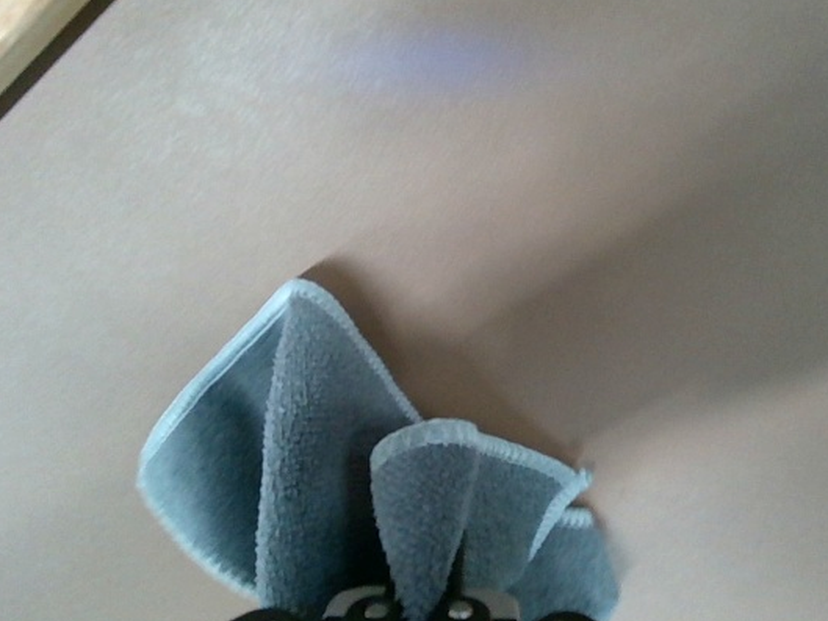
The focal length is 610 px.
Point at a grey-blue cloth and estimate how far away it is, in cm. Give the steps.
Position in the image: (293, 471)
Opposite edges: (315, 615), (453, 419)
Apparent size = sqrt((453 - 315)^2 + (615 - 419)^2) = 240 px
Real size ≈ 5.9 cm
Depth = focal length * real size / apparent size = 610 * 5.9 / 240 = 15.0 cm
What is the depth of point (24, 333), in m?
0.189
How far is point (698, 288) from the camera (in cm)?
18.0
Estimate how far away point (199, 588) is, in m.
0.242
